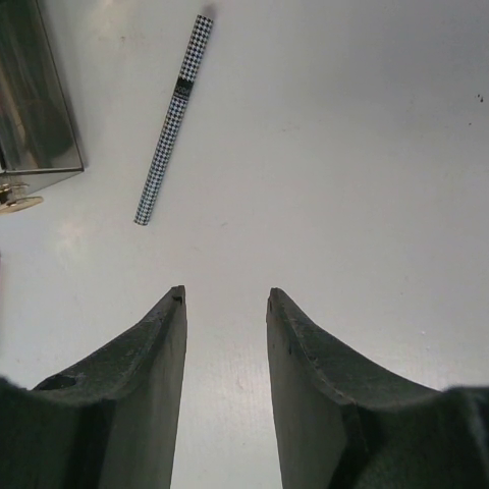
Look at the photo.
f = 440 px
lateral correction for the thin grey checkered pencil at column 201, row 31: Left
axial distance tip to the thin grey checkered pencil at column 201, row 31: 16.6 centimetres
